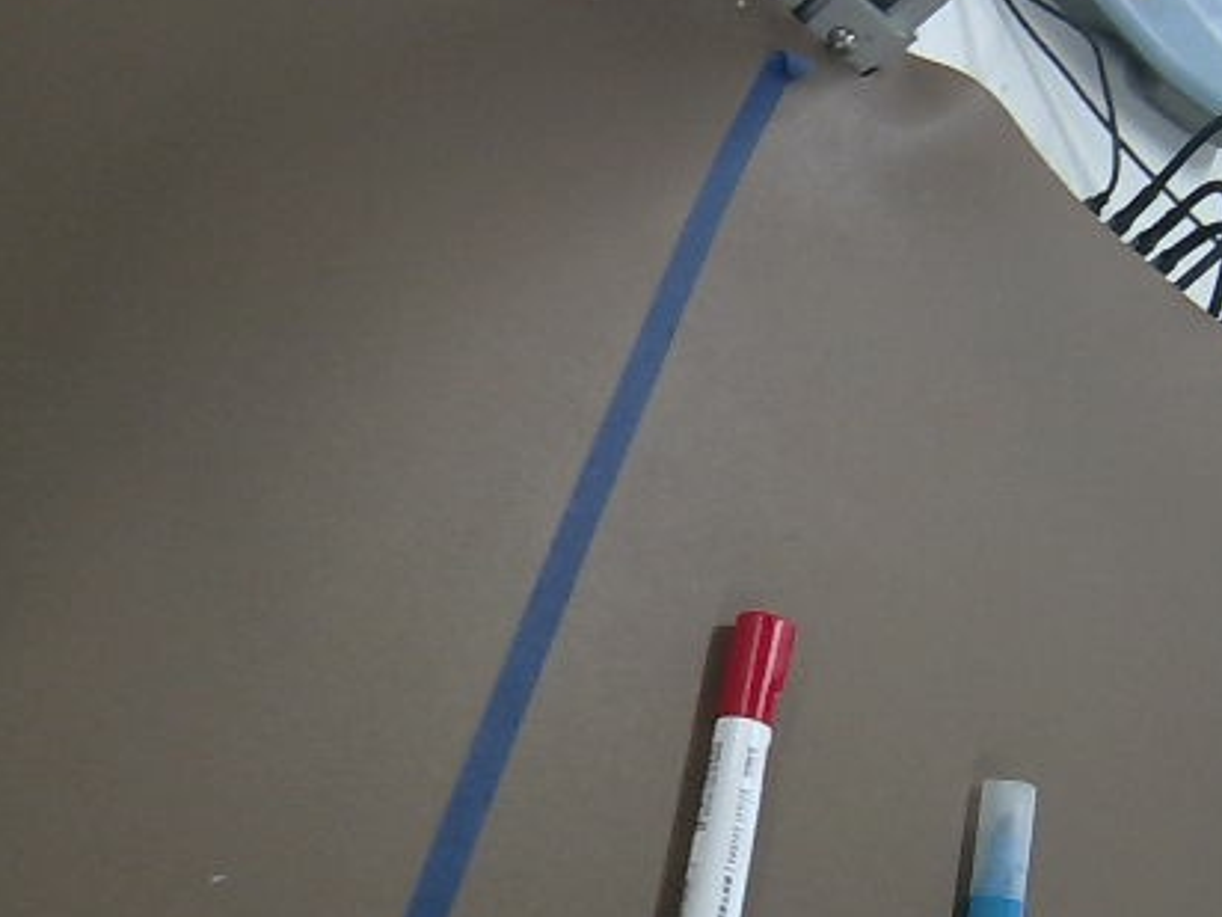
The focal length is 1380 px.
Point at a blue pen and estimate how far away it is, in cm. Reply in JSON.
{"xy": [1006, 820], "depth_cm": 40.3}
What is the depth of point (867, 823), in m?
0.388
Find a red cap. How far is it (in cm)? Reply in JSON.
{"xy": [763, 636], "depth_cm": 37.2}
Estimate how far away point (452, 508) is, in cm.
34.5
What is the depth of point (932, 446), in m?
0.439
